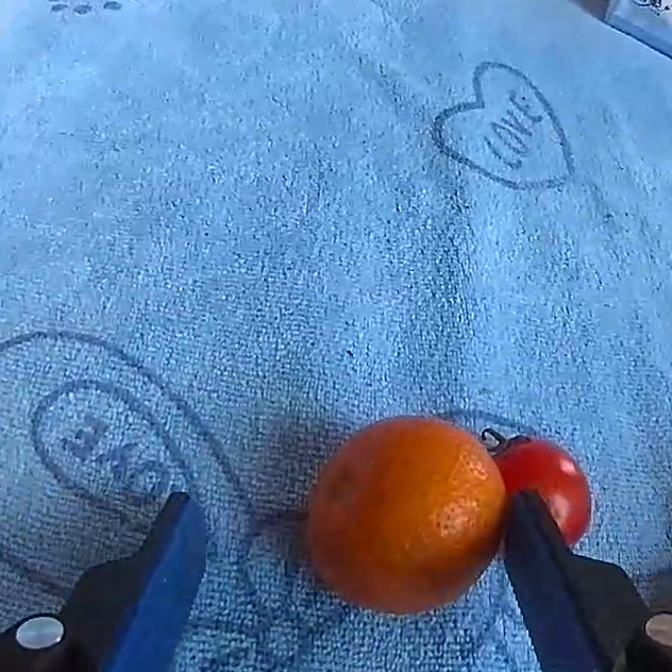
<question>Sweeping across the image from its right edge, which of the orange seen at (404, 509) or the red tomato seen at (528, 462) would the gripper draw level with first?</question>
<answer>the red tomato</answer>
<question>Which side edge of the image does the orange seen at (404, 509) fail to be nearer to than the red tomato seen at (528, 462), left or right?</question>
<answer>right</answer>
